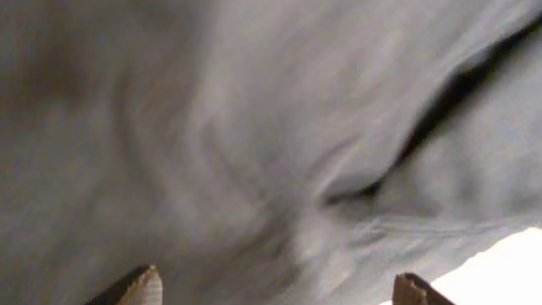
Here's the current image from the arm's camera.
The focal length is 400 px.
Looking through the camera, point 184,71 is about 16 cm away.
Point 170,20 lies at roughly 15 cm from the camera.
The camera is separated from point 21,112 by 15 cm.
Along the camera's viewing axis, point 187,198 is 18 cm out.
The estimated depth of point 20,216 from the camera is 16 cm.
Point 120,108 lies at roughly 16 cm from the camera.
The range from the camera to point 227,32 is 16 cm.
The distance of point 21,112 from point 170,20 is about 6 cm.
